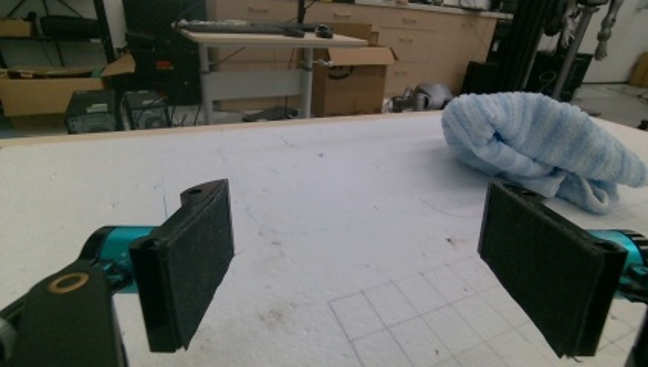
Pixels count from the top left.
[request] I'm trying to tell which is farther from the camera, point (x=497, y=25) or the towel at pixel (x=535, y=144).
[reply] point (x=497, y=25)
